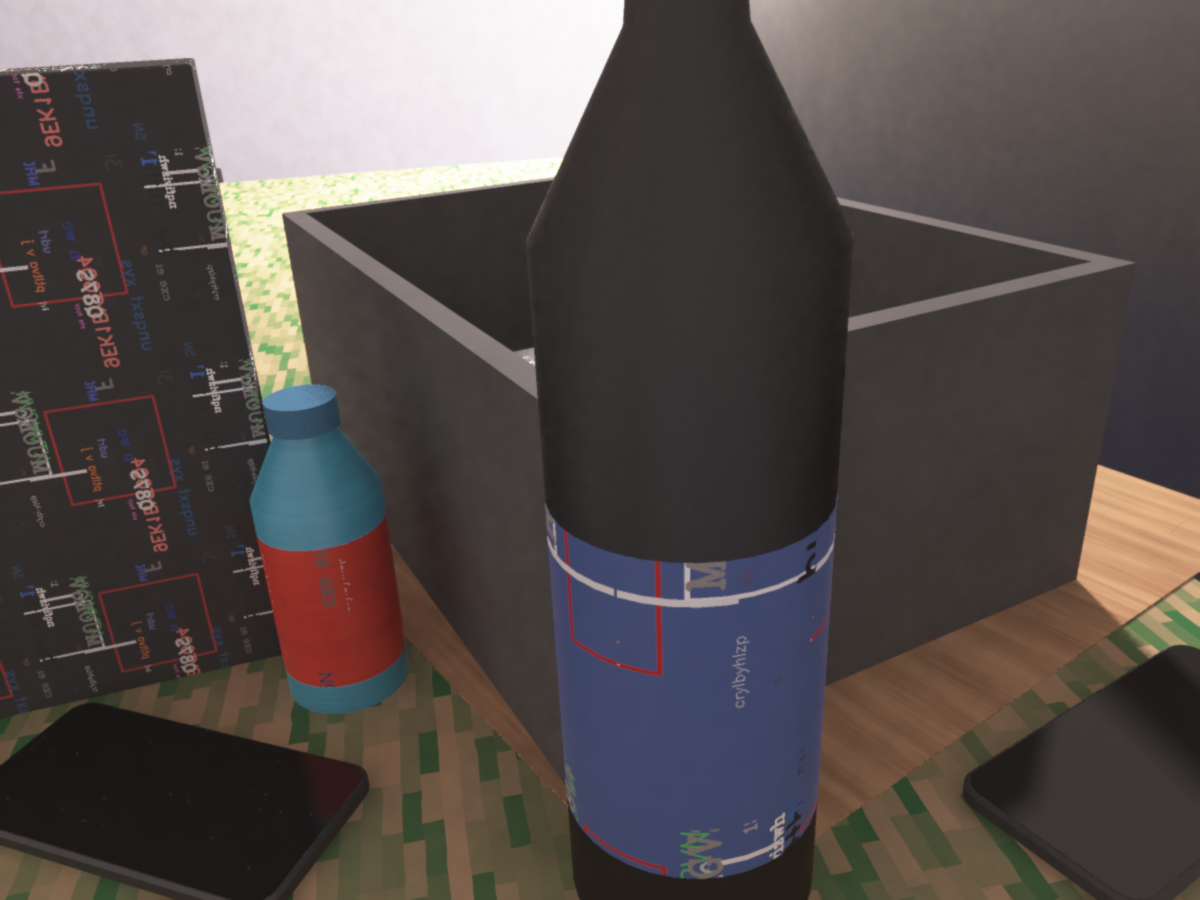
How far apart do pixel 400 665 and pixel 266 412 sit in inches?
5.40

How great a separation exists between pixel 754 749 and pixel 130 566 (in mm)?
306

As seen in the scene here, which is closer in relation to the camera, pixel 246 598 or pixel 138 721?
pixel 138 721

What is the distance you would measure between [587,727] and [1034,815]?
185 mm

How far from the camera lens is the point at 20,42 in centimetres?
379.0

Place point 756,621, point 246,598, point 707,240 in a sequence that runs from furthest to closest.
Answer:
point 246,598 > point 756,621 > point 707,240

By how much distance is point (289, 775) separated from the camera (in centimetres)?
40.7

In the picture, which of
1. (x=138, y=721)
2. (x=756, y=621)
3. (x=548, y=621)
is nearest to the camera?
(x=756, y=621)

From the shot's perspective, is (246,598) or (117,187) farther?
(246,598)

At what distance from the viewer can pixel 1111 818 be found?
36.8cm

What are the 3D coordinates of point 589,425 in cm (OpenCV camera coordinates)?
(-0.3, -0.6, 25.8)

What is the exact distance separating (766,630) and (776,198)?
0.385 feet

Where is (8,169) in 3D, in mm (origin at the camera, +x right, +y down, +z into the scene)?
(-225, -107, 377)

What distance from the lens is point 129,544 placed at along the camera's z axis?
44.9 cm

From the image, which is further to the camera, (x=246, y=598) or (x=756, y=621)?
(x=246, y=598)

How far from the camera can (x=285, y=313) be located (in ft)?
3.43

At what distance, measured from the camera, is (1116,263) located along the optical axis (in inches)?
17.91

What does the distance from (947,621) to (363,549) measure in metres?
0.28

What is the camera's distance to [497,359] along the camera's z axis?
1.219 ft

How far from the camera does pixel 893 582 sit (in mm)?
452

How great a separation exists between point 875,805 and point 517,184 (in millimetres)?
489

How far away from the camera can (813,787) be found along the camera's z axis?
12.80 inches

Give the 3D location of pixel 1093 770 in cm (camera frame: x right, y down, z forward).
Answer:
(19.4, 12.6, 39.0)
